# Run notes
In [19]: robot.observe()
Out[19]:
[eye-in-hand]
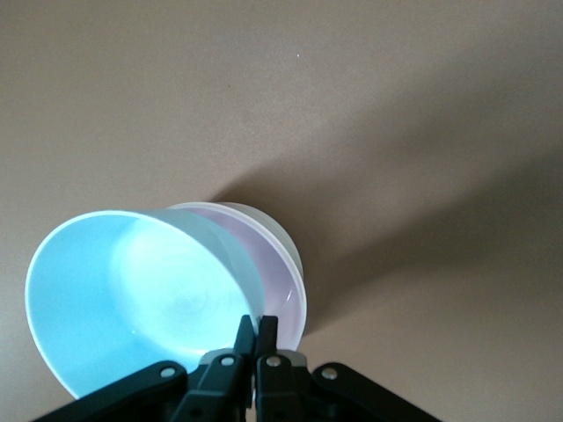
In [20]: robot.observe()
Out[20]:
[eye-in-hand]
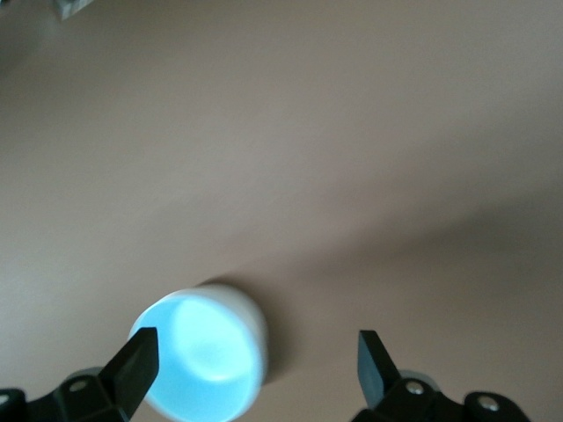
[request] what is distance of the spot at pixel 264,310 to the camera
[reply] 325 mm or so.
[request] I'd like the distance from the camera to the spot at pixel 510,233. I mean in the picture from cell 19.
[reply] The depth is 188 mm.
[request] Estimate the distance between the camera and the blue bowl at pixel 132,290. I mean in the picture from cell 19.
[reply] 195 mm, roughly.
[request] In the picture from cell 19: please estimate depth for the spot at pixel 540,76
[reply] About 170 mm from the camera.
